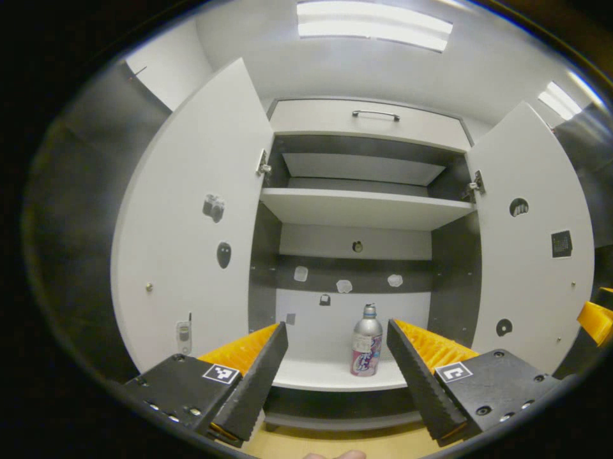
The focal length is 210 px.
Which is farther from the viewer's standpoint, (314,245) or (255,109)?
(314,245)

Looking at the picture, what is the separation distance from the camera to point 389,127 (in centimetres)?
38.9

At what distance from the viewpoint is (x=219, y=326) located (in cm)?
23.0

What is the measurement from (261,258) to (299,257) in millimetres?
166

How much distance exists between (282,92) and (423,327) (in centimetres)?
159.5

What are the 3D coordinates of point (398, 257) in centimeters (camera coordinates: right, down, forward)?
(27.2, 9.7, 56.0)

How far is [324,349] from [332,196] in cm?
49.4

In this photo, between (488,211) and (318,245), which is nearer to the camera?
(488,211)

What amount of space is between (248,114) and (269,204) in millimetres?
234

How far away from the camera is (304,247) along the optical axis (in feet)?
1.968

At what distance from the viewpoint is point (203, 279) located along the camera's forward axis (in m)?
0.213

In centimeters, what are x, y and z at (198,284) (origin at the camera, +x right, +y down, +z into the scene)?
(-12.6, 6.9, 20.2)

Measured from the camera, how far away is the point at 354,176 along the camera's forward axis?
24.03 inches

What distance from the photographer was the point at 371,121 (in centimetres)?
39.7

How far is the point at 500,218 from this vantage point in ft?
0.807

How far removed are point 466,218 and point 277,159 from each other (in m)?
0.492

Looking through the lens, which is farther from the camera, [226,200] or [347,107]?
[347,107]

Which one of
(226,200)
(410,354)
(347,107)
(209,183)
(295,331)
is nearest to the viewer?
(410,354)

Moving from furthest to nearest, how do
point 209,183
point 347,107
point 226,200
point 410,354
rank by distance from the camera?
point 347,107
point 226,200
point 209,183
point 410,354

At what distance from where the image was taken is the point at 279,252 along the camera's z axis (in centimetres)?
60.6

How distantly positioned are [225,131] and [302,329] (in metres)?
0.587

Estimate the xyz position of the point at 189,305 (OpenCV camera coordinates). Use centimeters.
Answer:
(-13.0, 8.9, 18.1)

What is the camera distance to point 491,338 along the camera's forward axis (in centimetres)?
19.7
